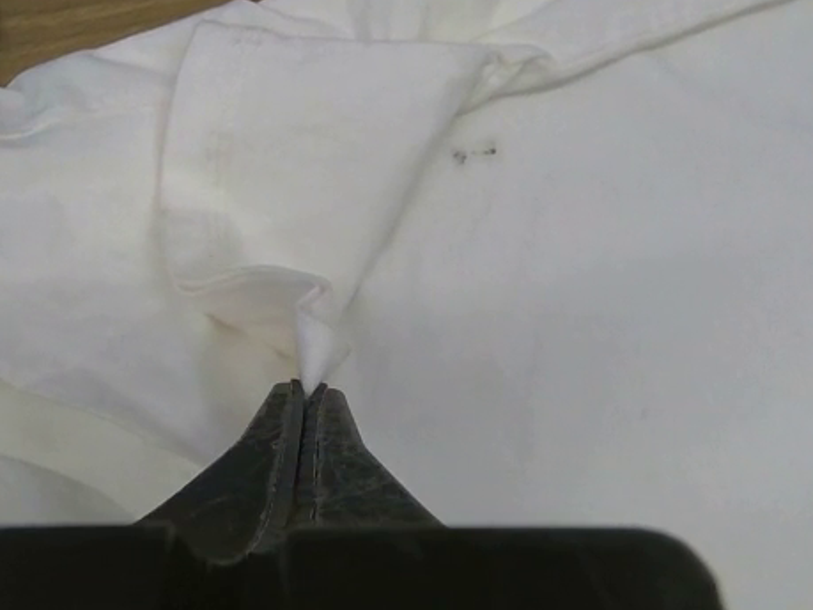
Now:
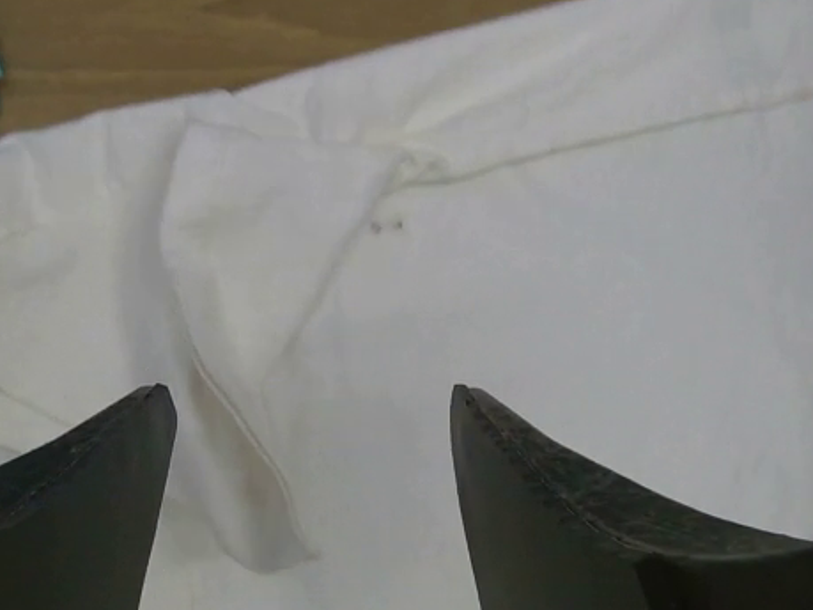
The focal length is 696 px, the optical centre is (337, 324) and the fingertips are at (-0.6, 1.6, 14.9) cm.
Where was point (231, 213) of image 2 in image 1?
[253, 140]
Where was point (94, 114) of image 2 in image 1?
[91, 48]
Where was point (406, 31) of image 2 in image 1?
out of view
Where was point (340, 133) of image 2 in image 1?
[398, 30]
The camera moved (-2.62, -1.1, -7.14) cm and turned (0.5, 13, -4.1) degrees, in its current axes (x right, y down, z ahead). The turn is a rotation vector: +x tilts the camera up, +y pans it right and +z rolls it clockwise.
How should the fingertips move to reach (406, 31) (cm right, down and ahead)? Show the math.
In image 1: out of view, so can't triangulate
Estimated depth ≈ 32.3 cm
Right of the camera = (x - centre x) * depth / focal length = (406 - 337) * 32.3 / 696 = 3.2 cm
Down from the camera = (y - centre y) * depth / focal length = (31 - 324) * 32.3 / 696 = -13.6 cm
Offset = (right, down, depth) - fingertips = (3.2, -13.6, 32.3) - (-0.6, 1.6, 14.9) = (3.8, -15.2, 17.4) cm
If I closed now, would that point be between the fingertips? no
